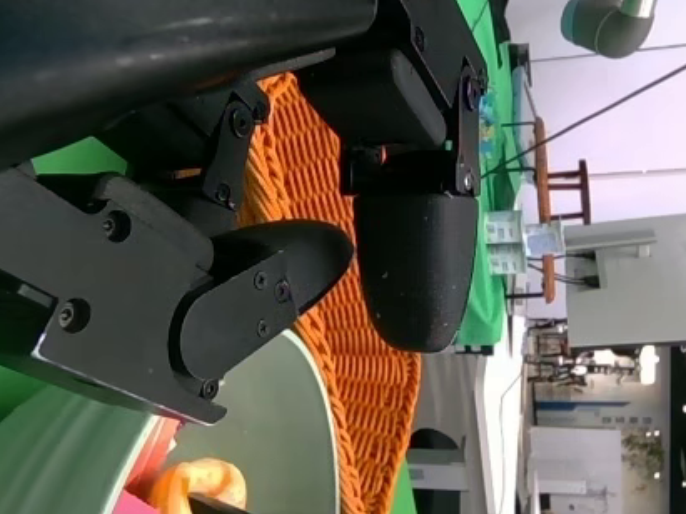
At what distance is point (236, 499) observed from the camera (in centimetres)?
28.3

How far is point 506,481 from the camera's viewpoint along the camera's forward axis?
1364mm

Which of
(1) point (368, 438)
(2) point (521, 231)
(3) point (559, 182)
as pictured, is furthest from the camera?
(3) point (559, 182)

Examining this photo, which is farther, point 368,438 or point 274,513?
point 368,438

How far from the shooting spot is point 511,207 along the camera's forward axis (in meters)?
1.341

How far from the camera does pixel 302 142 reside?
44.8 centimetres

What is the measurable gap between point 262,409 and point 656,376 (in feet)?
18.642

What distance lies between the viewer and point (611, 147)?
1939 mm

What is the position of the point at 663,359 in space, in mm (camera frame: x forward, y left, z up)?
(5224, -2609, -839)

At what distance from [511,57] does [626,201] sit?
71.1cm

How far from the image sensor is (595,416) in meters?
5.545

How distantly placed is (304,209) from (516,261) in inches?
24.64

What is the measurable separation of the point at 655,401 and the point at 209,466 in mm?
5808

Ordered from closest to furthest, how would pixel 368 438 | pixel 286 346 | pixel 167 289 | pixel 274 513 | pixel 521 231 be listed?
pixel 167 289 < pixel 286 346 < pixel 274 513 < pixel 368 438 < pixel 521 231

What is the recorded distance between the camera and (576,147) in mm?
1974

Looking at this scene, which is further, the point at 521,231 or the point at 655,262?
the point at 655,262

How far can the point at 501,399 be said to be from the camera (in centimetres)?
131.6

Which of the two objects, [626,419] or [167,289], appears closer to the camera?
[167,289]

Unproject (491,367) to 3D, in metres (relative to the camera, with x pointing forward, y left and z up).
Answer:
(1.197, -0.271, -0.201)

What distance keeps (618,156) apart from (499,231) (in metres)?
1.153

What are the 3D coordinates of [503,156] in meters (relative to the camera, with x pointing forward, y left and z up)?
(1.264, -0.315, 0.199)

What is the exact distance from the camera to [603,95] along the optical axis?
1.944 m

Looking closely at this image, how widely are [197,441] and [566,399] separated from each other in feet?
18.772
